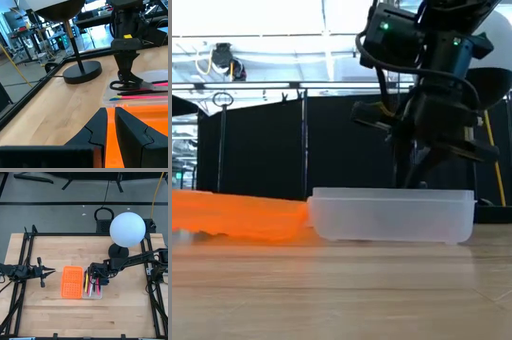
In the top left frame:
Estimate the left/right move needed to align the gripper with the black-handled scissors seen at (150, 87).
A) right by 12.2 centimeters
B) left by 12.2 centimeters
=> A
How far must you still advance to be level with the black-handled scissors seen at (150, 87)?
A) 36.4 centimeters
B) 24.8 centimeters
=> B
